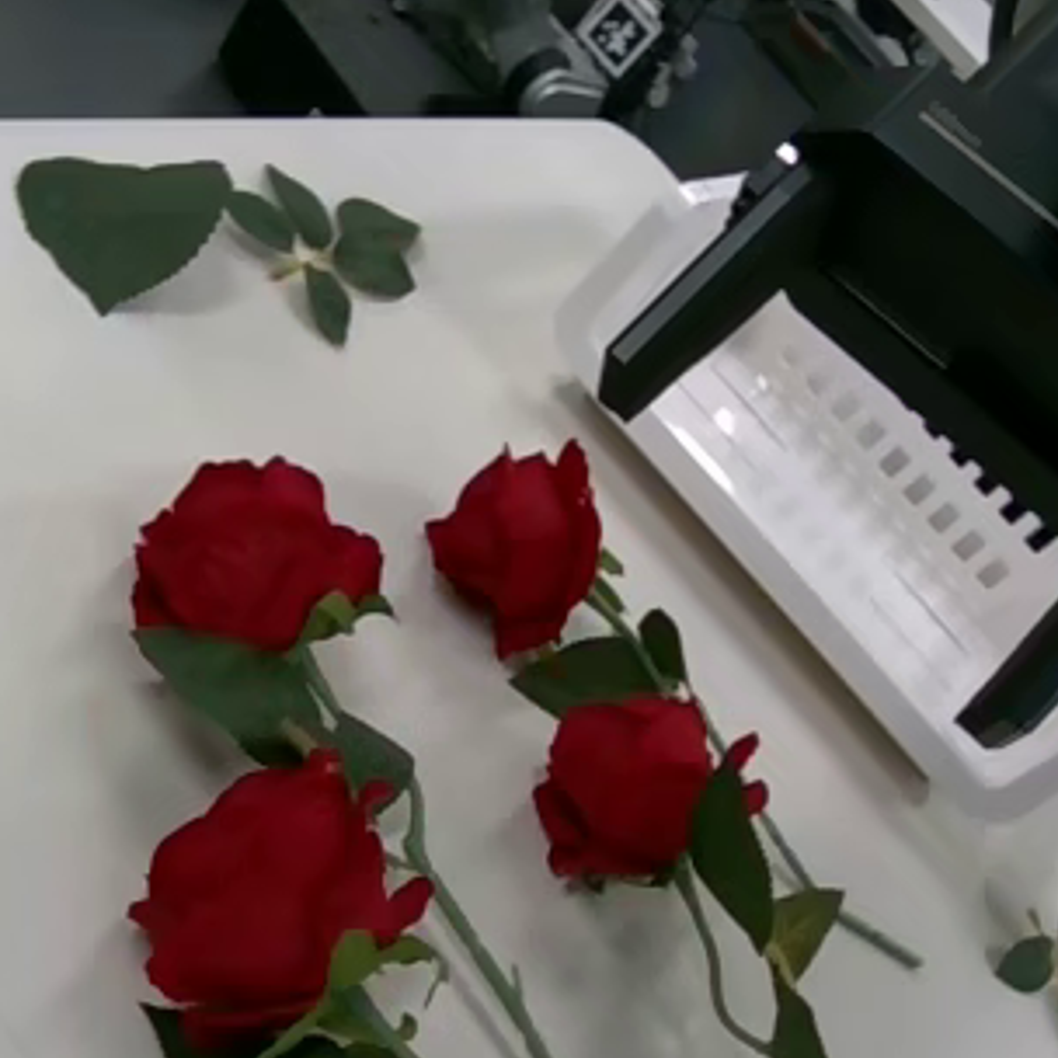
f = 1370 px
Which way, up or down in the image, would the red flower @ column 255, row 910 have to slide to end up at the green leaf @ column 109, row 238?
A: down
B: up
B

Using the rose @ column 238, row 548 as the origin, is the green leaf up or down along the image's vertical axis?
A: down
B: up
B

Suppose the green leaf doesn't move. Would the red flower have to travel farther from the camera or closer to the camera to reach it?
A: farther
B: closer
A

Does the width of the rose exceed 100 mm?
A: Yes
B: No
B

